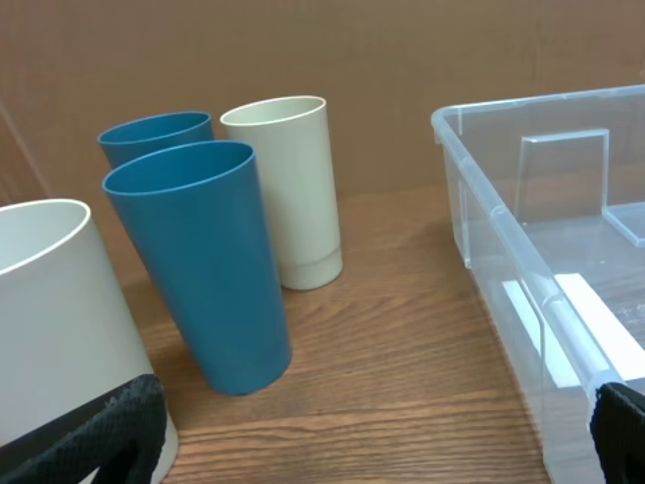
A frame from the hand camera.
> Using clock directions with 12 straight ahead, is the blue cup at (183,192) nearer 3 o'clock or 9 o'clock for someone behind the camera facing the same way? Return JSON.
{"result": "9 o'clock"}
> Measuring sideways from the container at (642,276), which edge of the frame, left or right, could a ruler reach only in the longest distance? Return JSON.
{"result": "left"}
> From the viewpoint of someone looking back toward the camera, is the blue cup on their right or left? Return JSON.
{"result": "right"}
